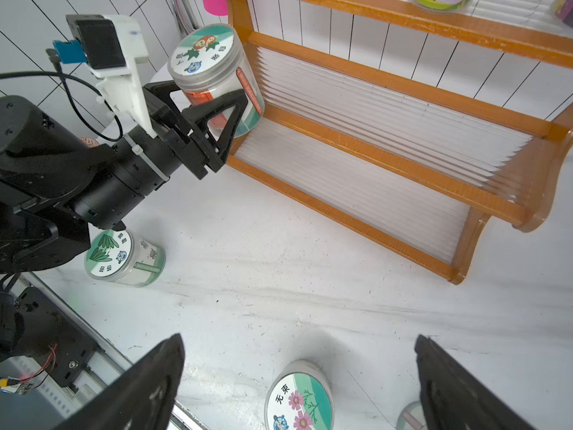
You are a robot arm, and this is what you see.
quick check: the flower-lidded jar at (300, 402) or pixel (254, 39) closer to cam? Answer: The flower-lidded jar at (300, 402) sits closer.
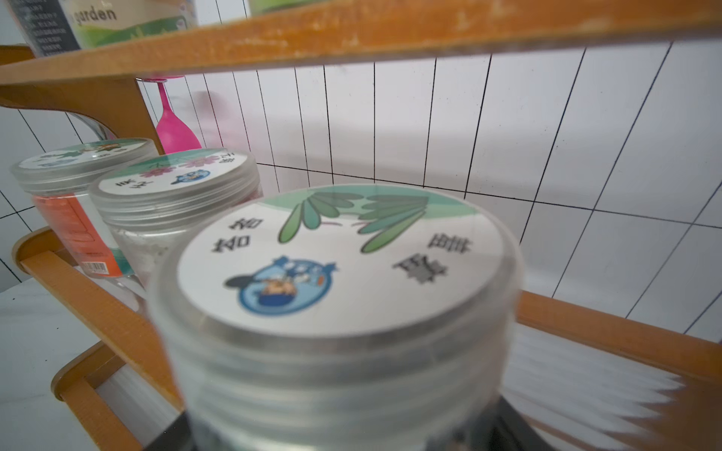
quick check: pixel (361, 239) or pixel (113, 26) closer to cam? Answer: Pixel (361, 239) sits closer.
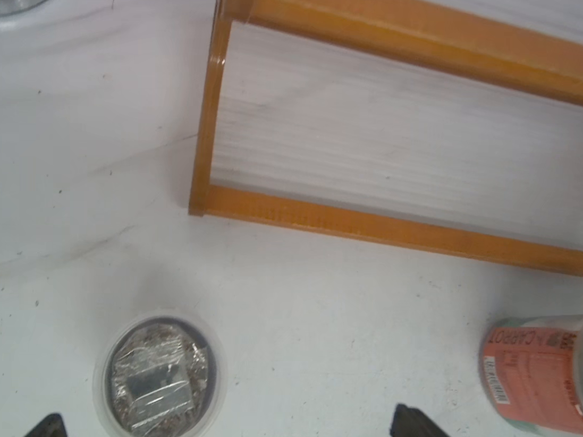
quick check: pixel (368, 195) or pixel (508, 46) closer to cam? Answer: Pixel (508, 46) sits closer.
